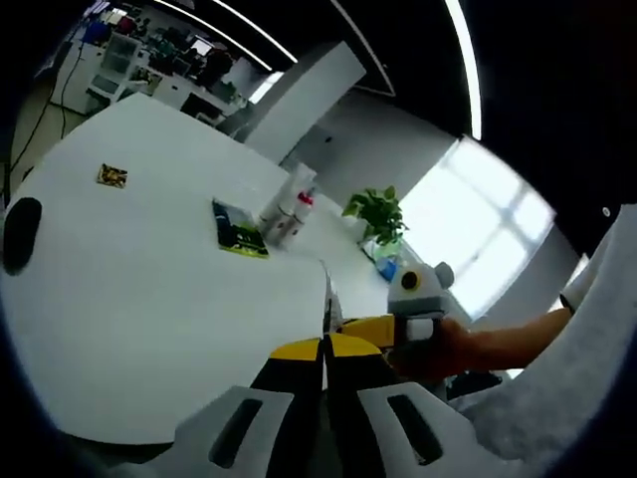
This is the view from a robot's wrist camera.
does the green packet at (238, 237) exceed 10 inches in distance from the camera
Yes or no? yes
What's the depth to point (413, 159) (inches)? 98.8 inches
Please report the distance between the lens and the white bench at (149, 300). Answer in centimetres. 17.0 centimetres
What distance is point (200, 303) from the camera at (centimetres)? 22.8 centimetres
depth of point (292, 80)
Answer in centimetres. 232.1 centimetres
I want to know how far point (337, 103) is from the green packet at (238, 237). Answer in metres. 4.016 metres
